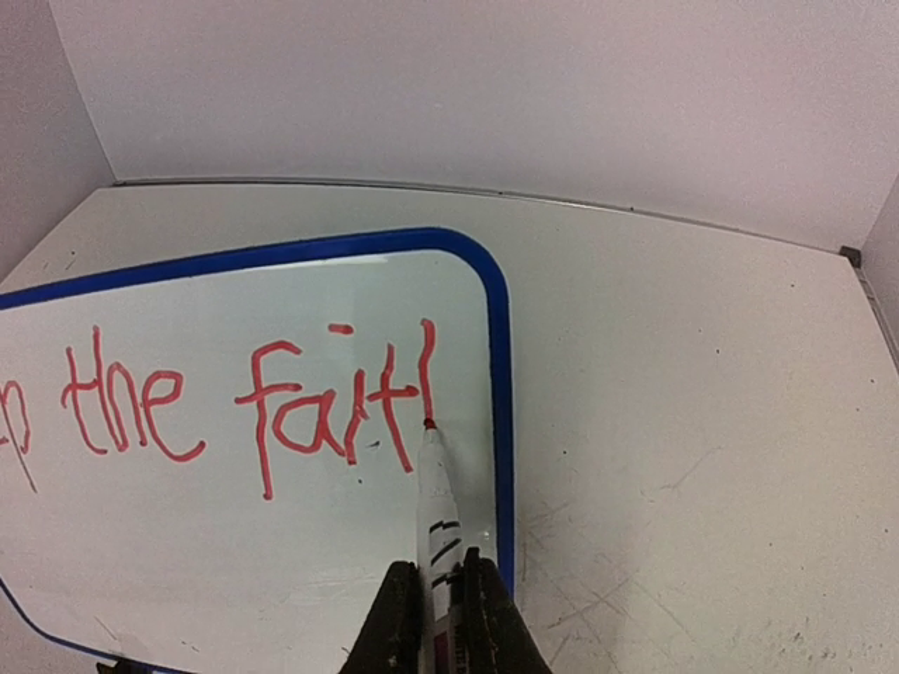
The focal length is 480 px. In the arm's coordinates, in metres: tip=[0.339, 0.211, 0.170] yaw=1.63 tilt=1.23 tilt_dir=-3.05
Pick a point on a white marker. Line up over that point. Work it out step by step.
White marker: at (438, 506)
Where the gripper would land: (449, 582)
Gap right in the image ~ -0.002 m
Gap up in the image ~ 0.018 m
Image right, in the arm's axes = (cos(yaw), sin(yaw)) = (cos(1.63), sin(1.63)) = (-0.059, 0.998)
Image up, in the arm's axes = (-sin(yaw), cos(yaw)) = (-0.998, -0.059)
Move = gap right * image right + gap up * image up = -0.002 * (-0.059, 0.998) + 0.018 * (-0.998, -0.059) = (-0.018, -0.003) m
Goal = tip + move = (0.339, 0.211) + (-0.018, -0.003) = (0.321, 0.208) m
Distance to move = sqrt((-0.018)**2 + (-0.003)**2) = 0.018 m
Lined up already (within 0.02 m)? 0.018 < 0.02, so yes
